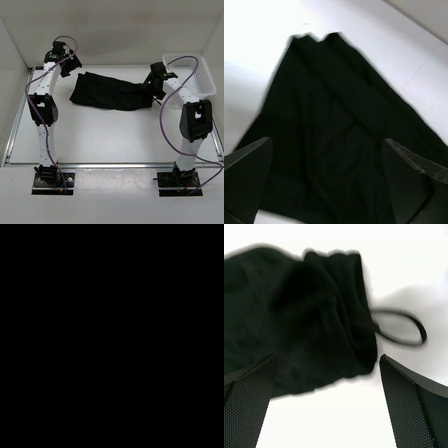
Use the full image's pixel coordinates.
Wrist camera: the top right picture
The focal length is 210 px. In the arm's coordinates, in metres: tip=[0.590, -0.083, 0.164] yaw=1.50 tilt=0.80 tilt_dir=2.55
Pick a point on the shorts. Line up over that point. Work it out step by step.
Shorts: pixel (327, 107)
Spot straight below the gripper: (280, 112)
Error right in the picture ≈ 0.067 m
Error up in the picture ≈ 0.002 m
Picture right, in the arm's axes = (cos(yaw), sin(yaw)) = (cos(1.50), sin(1.50)) = (0.071, 0.997)
Picture up, in the arm's axes = (-sin(yaw), cos(yaw)) = (-0.997, 0.071)
Move = error right × picture right + error up × picture up = 0.067 × (0.071, 0.997) + 0.002 × (-0.997, 0.071) = (0.003, 0.067) m
Goal = tip + move = (0.590, -0.083) + (0.003, 0.067) = (0.593, -0.016) m
Distance to move = √(0.003² + 0.067²) = 0.067 m
Already lined up (within 0.02 m)? 0.067 ≥ 0.02, so no
